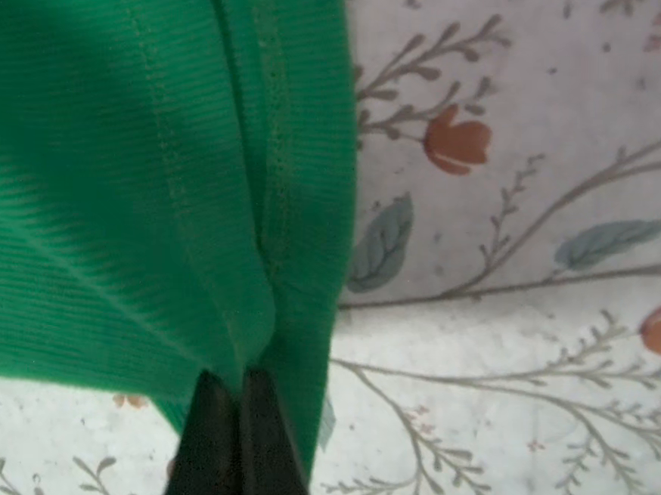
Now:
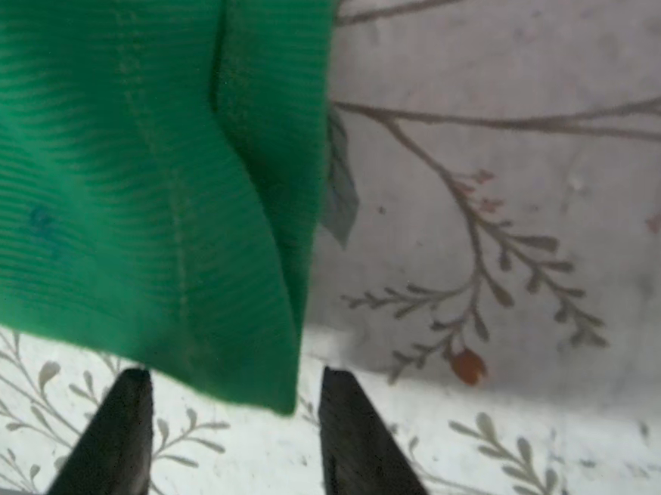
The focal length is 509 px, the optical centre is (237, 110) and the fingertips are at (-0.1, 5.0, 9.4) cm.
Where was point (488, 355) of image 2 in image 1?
out of view
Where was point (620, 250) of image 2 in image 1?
[512, 461]
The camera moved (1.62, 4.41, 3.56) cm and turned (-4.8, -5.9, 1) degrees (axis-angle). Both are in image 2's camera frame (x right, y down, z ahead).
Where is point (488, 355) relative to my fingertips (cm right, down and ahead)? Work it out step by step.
Same point in image 1: out of view, so can't triangulate
Estimated depth: about 9.3 cm
Right of the camera: about 4.6 cm
Down from the camera: about 4.2 cm
Offset = (right, down, depth) - fingertips = (4.6, 4.2, 9.3) - (-0.1, 5.0, 9.4) = (4.7, -0.8, -0.1) cm
Between the fingers? maybe
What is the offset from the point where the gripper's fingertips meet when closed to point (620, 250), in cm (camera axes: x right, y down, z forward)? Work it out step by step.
Same point in image 1: (512, 461)
Lens distortion: small, but non-square pixels can throw off triangulation
Estimated depth: about 8.0 cm
Right of the camera = (x - centre x) * depth / focal length = (620 - 237) * 8.0 / 509 = 6.0 cm
Down from the camera = (y - centre y) * depth / focal length = (250 - 110) * 8.0 / 509 = 2.2 cm
Offset = (right, down, depth) - fingertips = (6.0, 2.2, 8.0) - (-0.1, 5.0, 9.4) = (6.1, -2.8, -1.4) cm
Between the fingers? no
